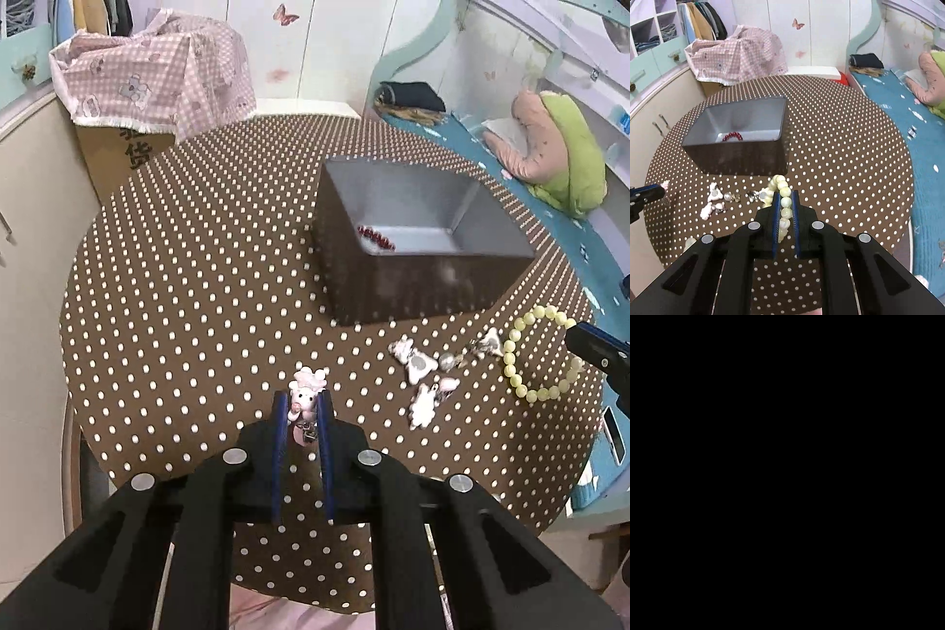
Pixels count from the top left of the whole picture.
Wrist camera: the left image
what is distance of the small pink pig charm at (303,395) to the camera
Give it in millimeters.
124

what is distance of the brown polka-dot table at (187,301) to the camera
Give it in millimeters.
191

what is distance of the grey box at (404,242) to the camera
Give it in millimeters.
248

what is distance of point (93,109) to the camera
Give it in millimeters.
553

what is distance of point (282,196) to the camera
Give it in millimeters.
265

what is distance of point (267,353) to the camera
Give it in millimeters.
179

